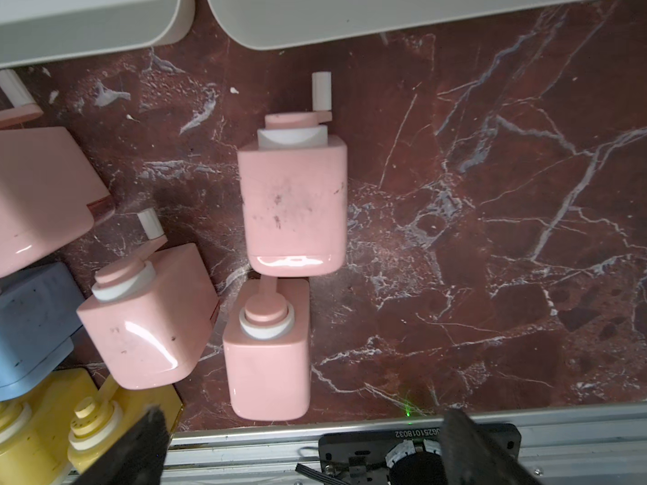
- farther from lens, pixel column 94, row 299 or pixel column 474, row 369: Pixel column 474, row 369.
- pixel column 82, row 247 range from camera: 23.8 cm.
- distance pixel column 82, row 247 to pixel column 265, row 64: 19.8 cm.
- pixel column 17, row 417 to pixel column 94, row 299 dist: 14.4 cm.
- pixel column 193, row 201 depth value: 22.7 cm.
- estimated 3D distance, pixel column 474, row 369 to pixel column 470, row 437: 24.3 cm.
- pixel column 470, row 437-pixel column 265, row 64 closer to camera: Pixel column 470, row 437.
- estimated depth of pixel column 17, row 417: 22.0 cm.
